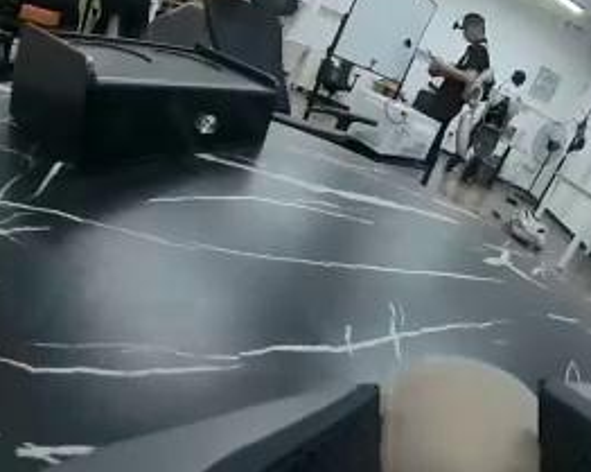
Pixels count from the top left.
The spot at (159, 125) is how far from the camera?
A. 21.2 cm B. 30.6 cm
B
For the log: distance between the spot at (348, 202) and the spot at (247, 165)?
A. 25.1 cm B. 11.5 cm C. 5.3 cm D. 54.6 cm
B
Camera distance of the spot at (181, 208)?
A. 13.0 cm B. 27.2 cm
B
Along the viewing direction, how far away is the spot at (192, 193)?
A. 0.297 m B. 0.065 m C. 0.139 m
A
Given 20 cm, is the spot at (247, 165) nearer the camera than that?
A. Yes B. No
B
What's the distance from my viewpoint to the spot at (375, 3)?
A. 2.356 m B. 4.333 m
A
